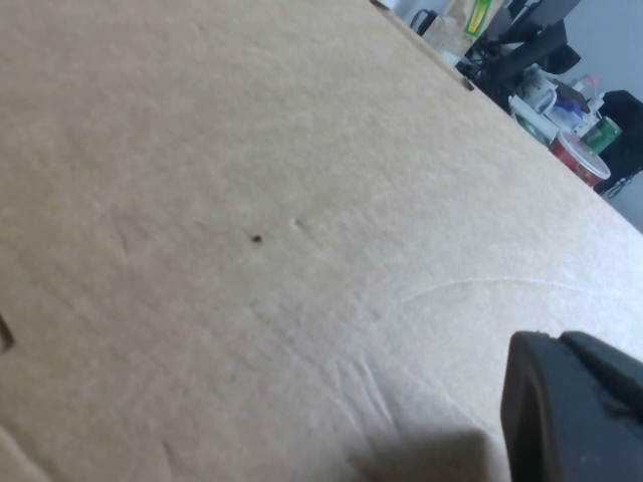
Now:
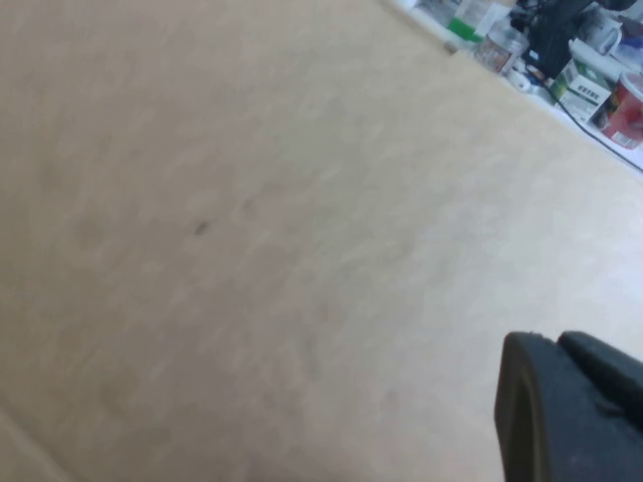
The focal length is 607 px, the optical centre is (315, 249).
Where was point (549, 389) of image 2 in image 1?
on the gripper
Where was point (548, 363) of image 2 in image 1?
on the gripper
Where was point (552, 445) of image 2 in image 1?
on the gripper
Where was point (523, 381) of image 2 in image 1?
on the gripper
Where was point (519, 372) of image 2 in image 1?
on the gripper
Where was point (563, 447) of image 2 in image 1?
on the gripper
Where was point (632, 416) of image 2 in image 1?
on the gripper
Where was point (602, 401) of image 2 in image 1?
on the gripper
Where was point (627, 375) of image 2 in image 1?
on the gripper
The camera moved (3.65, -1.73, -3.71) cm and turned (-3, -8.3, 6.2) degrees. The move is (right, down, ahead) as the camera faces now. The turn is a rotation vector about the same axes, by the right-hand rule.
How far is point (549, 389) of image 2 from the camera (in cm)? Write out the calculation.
In image 1: it moves with the camera, so can't triangulate
Depth ~ 9.2 cm
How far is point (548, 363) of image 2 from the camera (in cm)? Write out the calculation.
In image 1: it moves with the camera, so can't triangulate
Depth ~ 10.1 cm
